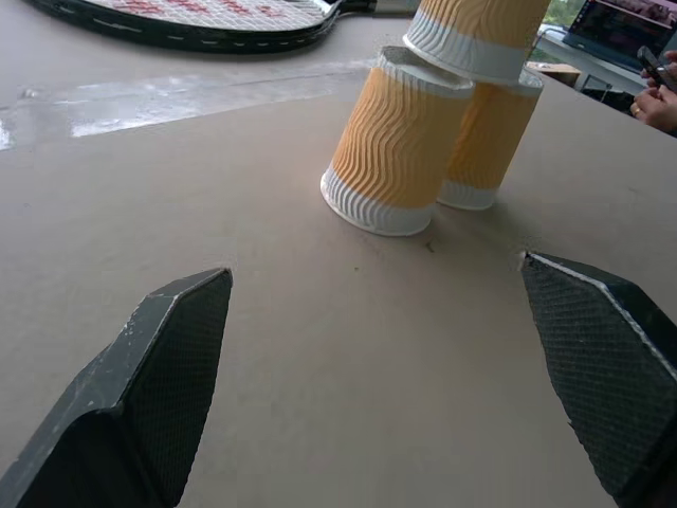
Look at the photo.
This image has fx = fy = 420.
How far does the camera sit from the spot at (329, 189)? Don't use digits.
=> Two hundred fifty-four millimetres.
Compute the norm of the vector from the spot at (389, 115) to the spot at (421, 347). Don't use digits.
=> One hundred sixteen millimetres.
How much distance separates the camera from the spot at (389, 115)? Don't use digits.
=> Two hundred thirteen millimetres.
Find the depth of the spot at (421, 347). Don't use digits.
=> One hundred ninety millimetres.
